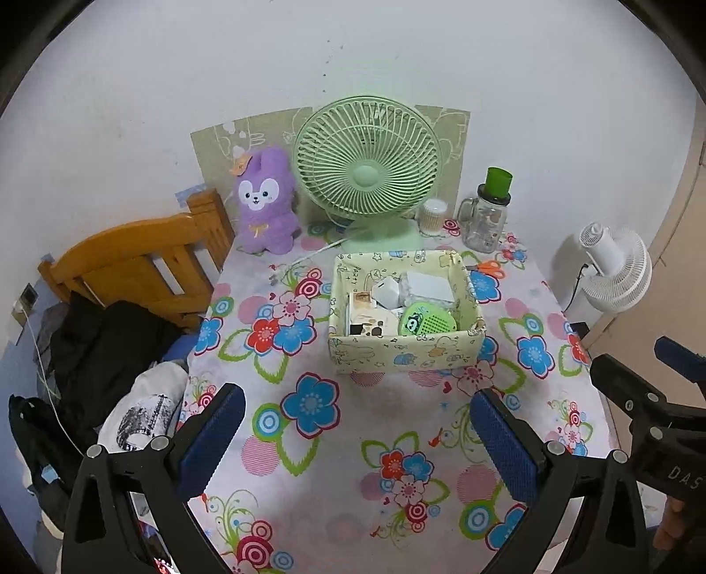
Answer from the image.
farther from lens, the surface at [414, 181] or the surface at [551, 201]: surface at [551, 201]
farther from lens, the surface at [388, 102] or the surface at [303, 141]: surface at [303, 141]
farther from lens, the surface at [192, 112] or the surface at [323, 227]: surface at [323, 227]
camera-to-surface at [287, 400] distance (mm): 365
